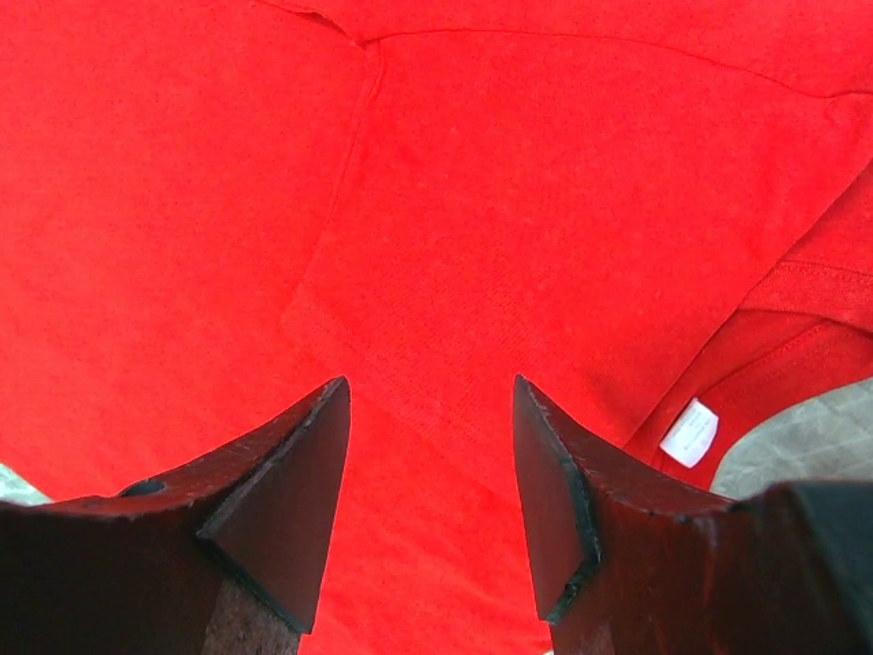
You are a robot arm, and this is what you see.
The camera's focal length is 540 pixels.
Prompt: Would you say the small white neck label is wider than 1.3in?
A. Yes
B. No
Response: B. No

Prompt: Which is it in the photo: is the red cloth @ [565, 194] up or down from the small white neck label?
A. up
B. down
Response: A. up

